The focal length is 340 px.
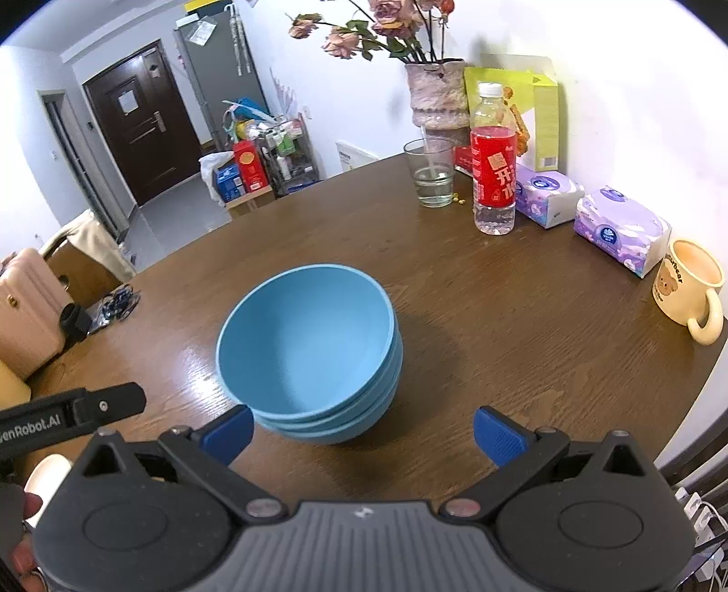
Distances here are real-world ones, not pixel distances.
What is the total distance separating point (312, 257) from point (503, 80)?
442mm

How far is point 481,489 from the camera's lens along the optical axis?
0.205ft

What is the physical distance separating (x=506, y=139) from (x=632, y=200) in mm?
235

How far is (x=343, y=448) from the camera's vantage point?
306mm

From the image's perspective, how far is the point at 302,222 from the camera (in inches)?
24.13

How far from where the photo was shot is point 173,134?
3.507 m

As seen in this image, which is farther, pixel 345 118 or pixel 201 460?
pixel 345 118

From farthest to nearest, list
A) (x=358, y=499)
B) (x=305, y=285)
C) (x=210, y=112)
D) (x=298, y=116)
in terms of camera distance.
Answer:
(x=210, y=112)
(x=298, y=116)
(x=305, y=285)
(x=358, y=499)

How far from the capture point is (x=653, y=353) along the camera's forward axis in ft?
0.941

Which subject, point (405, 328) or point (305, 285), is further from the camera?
point (405, 328)

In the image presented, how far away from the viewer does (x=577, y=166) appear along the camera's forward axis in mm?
454

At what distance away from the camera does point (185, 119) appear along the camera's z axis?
346.1 centimetres

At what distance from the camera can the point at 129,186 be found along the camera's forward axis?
3.625 metres

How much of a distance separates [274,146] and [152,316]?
65.42 inches

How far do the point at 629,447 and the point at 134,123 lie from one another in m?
5.211

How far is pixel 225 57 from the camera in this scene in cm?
200.6

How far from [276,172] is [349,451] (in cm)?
204.2

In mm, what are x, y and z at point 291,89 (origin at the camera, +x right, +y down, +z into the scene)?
(-459, -1479, 1679)

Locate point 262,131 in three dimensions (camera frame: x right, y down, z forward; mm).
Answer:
(-637, -1221, 1775)

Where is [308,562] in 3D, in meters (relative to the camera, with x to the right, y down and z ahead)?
(-0.009, 0.036, 0.042)

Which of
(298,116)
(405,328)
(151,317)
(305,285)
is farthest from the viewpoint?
(298,116)

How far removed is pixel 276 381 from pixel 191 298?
32.3cm

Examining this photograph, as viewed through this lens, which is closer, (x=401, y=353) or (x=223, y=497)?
(x=223, y=497)
